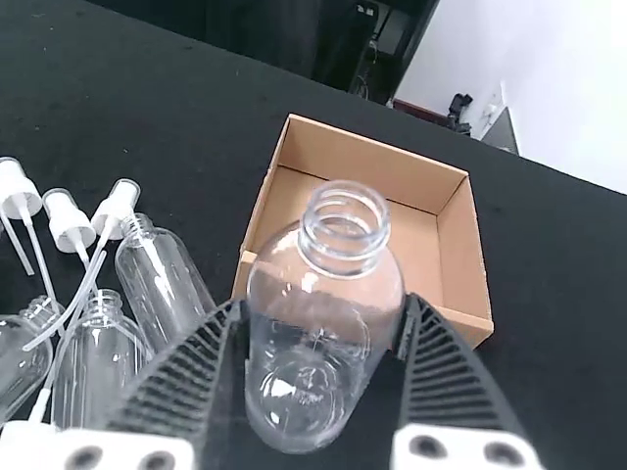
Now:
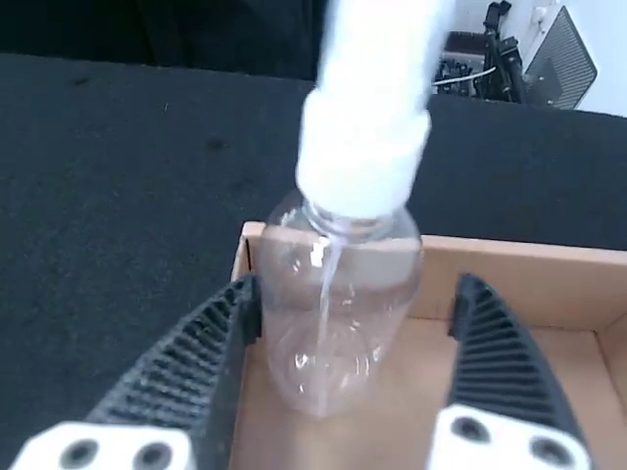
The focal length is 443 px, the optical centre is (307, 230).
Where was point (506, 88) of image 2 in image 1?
hidden
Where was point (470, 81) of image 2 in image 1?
hidden
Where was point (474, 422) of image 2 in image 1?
on the gripper
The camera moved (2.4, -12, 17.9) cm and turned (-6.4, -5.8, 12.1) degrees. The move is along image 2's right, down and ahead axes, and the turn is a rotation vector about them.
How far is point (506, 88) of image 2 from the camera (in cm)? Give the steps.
Same point in image 1: hidden, so can't triangulate
Depth ≈ 124.6 cm
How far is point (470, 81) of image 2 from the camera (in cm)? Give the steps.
Same point in image 1: hidden, so can't triangulate
Depth ≈ 142.7 cm
